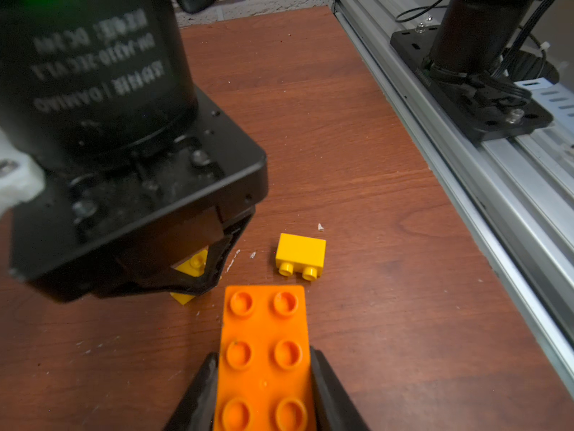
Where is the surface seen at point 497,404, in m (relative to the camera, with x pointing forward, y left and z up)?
(0.132, -0.108, -0.091)

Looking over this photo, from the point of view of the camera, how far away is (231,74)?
1.010 ft

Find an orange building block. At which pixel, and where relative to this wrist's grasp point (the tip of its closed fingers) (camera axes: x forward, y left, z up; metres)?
(262, 321), offset (-0.008, 0.001, 0.017)

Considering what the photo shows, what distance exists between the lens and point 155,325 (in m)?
0.15

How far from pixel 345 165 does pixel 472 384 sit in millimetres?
158

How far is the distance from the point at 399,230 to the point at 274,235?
92mm

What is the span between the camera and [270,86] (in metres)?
0.29

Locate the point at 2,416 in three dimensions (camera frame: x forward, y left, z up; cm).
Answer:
(12.5, 16.9, -11.1)

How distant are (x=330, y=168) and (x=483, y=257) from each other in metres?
0.12

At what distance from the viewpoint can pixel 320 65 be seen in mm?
309

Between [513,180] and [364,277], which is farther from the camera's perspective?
[513,180]

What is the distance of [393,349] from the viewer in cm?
14.4

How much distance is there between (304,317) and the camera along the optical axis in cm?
8.6

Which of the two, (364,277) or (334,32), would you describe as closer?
(364,277)

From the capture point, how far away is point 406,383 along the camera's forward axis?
0.446ft

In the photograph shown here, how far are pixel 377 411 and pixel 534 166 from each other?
0.716ft

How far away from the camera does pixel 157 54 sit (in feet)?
0.19

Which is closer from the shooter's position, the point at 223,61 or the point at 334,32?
the point at 223,61
